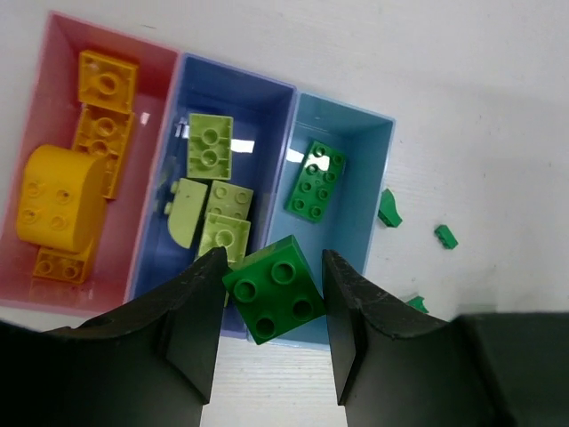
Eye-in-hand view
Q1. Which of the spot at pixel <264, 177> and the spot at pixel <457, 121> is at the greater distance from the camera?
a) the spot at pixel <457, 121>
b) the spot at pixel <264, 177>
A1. a) the spot at pixel <457, 121>

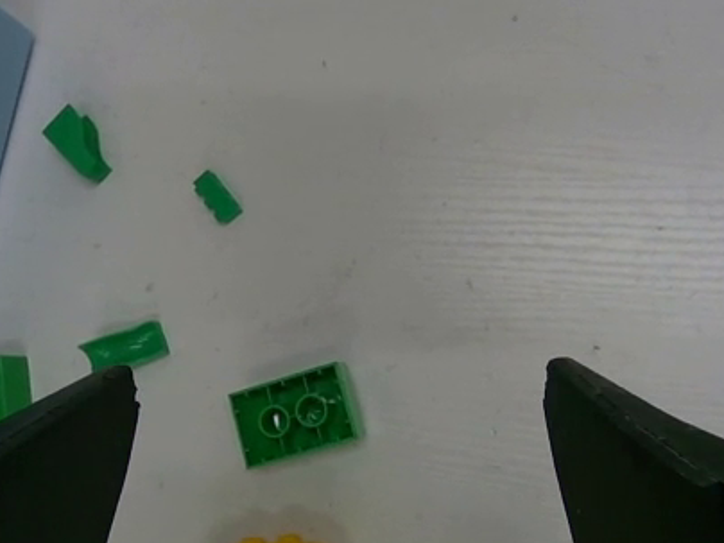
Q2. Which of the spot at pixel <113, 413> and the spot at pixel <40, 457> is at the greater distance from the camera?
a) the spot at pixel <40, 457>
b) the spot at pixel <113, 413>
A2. b) the spot at pixel <113, 413>

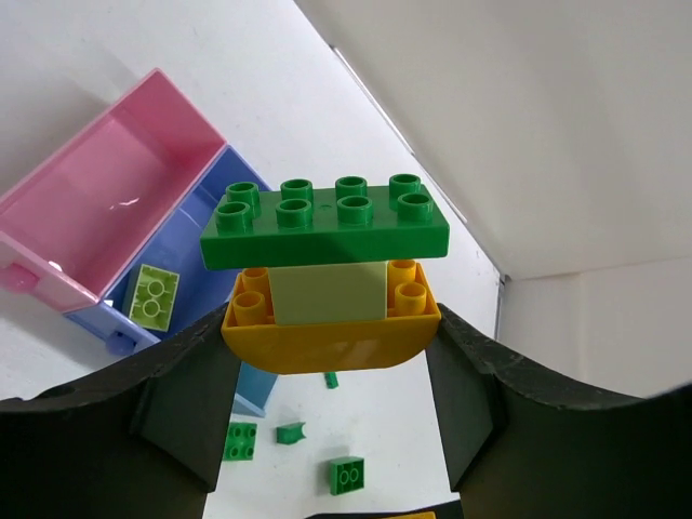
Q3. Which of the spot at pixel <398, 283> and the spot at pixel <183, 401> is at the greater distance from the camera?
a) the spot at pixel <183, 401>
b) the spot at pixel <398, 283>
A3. b) the spot at pixel <398, 283>

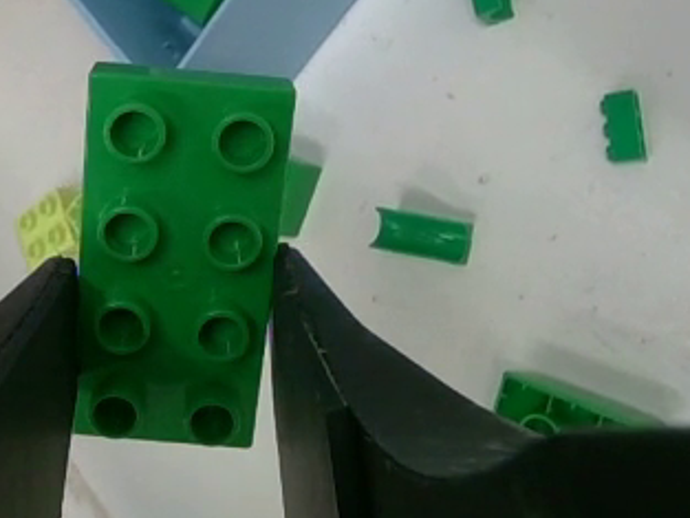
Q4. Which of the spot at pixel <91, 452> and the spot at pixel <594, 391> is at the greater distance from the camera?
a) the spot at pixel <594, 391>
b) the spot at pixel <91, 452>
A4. b) the spot at pixel <91, 452>

